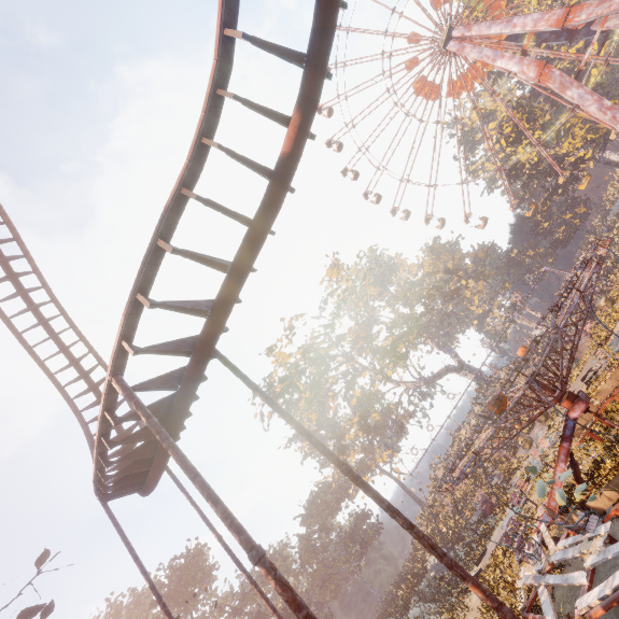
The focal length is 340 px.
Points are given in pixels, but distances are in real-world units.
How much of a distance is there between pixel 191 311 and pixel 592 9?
149 feet

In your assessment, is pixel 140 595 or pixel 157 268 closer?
pixel 157 268

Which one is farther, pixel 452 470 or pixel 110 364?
pixel 452 470

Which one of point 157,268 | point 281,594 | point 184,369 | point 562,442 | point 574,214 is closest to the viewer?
point 281,594

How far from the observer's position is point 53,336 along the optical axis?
17.7 meters

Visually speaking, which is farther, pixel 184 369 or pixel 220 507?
pixel 184 369

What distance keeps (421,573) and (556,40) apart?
181ft

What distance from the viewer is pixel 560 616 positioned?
8748mm

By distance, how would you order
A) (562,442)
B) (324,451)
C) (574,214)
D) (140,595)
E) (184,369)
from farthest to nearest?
(140,595), (574,214), (562,442), (184,369), (324,451)

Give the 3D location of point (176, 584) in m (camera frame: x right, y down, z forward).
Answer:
(-19.39, 39.77, 50.53)

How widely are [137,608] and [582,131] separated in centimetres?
10259

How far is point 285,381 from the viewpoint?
131 feet

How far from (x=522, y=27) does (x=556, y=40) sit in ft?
19.0

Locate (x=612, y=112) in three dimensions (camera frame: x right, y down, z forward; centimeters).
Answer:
(2772, -1808, 3132)

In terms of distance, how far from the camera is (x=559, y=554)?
9.53 meters

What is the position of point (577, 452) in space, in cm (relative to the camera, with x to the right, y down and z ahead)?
(1179, 630, 1525)

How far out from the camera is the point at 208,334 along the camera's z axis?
6278mm

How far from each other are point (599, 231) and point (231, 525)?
77.7 m

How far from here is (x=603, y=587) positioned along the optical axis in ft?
23.0

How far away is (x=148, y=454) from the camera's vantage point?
8.29 meters

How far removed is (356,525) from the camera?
56.5 metres

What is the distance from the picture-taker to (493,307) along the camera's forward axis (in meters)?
68.4

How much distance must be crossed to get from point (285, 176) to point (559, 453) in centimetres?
1283
